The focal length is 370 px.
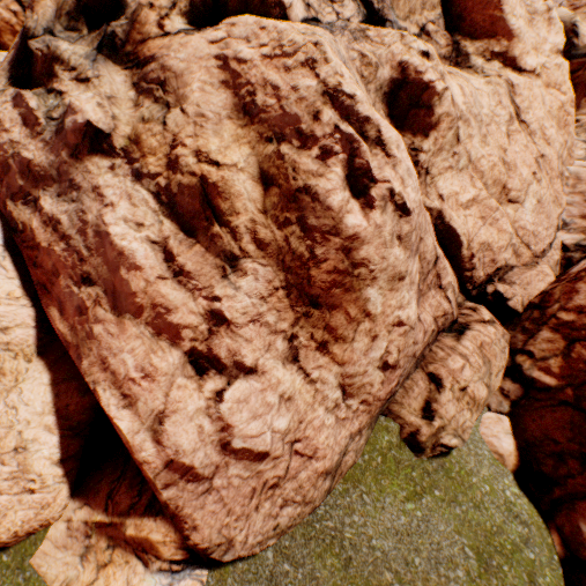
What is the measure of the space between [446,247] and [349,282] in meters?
3.17

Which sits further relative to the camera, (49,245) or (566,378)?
(566,378)

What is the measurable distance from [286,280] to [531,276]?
226 inches

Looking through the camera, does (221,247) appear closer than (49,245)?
Yes

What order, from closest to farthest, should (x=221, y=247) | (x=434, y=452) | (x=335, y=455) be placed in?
(x=221, y=247) < (x=335, y=455) < (x=434, y=452)

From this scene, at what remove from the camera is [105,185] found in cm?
543

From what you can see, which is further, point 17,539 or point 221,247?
point 17,539

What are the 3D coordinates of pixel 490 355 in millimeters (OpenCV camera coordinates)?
(3651, 1149, 6842)

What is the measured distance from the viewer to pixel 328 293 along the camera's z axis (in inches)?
194

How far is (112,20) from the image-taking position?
667 centimetres

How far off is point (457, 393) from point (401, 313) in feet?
6.84

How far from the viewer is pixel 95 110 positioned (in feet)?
17.6

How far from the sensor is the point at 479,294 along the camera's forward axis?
758 cm

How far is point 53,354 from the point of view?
20.2 ft

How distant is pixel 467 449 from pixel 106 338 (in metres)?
6.00

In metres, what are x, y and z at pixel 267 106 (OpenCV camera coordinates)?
(-0.34, -2.54, 4.99)

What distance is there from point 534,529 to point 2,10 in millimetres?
65734

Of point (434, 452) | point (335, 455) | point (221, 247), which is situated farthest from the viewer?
point (434, 452)

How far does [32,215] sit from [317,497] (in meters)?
6.27

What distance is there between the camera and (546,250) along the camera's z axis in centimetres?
823

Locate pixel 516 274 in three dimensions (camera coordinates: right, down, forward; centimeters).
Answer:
(468, -39, 774)

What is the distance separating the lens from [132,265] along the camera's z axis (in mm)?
5017

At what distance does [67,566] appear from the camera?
5664 mm
